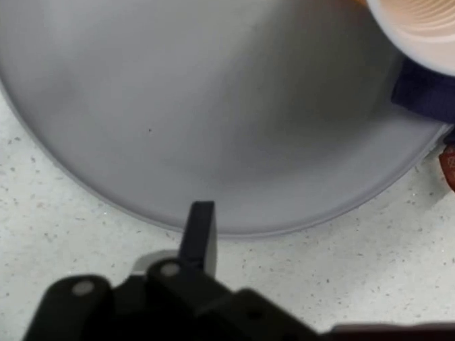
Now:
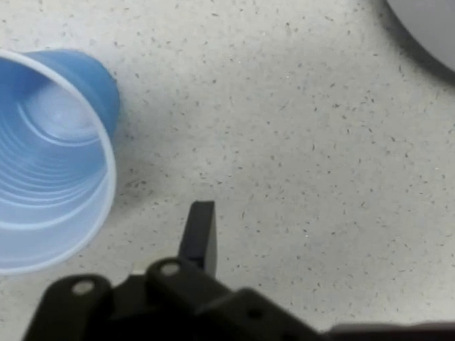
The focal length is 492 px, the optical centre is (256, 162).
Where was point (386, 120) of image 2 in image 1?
hidden
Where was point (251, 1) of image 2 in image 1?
[4, 228]
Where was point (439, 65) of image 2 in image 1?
hidden
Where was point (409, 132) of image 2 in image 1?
hidden
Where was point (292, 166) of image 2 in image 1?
hidden
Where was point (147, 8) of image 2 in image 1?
out of view
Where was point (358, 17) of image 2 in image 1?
[107, 209]
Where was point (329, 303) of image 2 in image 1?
out of view
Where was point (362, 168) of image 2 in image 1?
hidden
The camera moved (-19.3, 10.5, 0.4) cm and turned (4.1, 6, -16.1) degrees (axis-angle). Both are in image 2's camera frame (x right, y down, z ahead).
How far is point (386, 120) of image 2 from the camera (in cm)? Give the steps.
Same point in image 1: hidden, so can't triangulate
Depth ≈ 31.7 cm
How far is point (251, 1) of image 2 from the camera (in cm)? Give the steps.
Same point in image 1: (4, 228)
Lens distortion: small
Corrected for the turn = (4, 228) rotated by (-4.1, -6, 16.1) degrees = (-81, 184)
Parallax in x = -81 − 251 = -332 px
Pixels from centre = -81 − 256 = -337 px
Depth = (focal length × move right − pixels from centre × move ahead) ÷ parallax = (492 × (-19.3) − (-337) × 0.4) ÷ (-332) = (-9495.6 − (-134.8)) ÷ (-332) = -9360.8 ÷ (-332) = 28.2 cm
